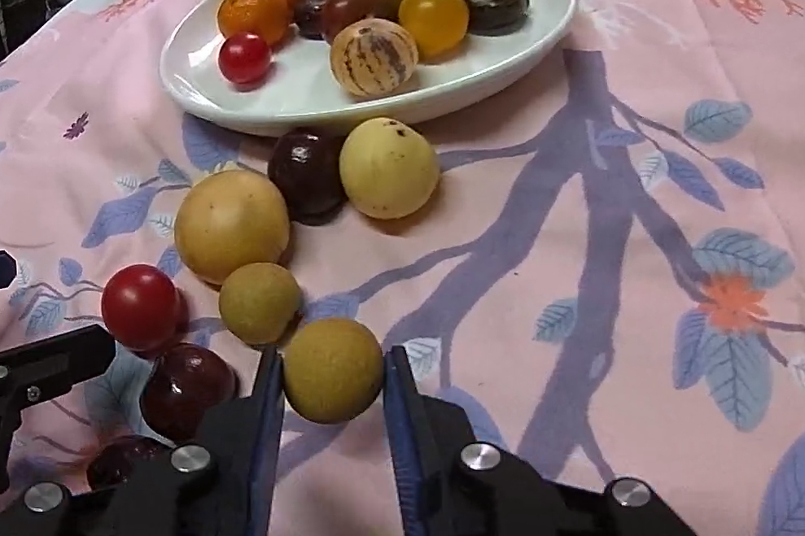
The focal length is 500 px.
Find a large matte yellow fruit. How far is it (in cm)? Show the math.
Pixel: (232, 224)
Opposite edges: (175, 244), (284, 202)
Size in the image = sqrt((284 - 175)^2 + (244 - 202)^2) = 117 px
Real size: about 4.4 cm
Depth = focal length * real size / size in the image = 500 * 4.4 / 117 = 18.8 cm
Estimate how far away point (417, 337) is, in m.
0.16
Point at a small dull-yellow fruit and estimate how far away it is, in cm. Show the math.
Pixel: (259, 302)
Opposite edges: (233, 334), (286, 268)
Size in the image = sqrt((286 - 233)^2 + (334 - 268)^2) = 85 px
Real size: about 2.9 cm
Depth = focal length * real size / size in the image = 500 * 2.9 / 85 = 17.1 cm
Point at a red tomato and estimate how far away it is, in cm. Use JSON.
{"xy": [138, 306], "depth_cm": 17.1}
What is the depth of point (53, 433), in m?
0.16
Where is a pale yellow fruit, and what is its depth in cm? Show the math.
Pixel: (389, 166)
Opposite edges: (343, 142), (430, 200)
Size in the image = sqrt((430 - 343)^2 + (200 - 142)^2) = 105 px
Real size: about 3.9 cm
Depth = focal length * real size / size in the image = 500 * 3.9 / 105 = 18.6 cm
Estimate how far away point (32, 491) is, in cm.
6.3
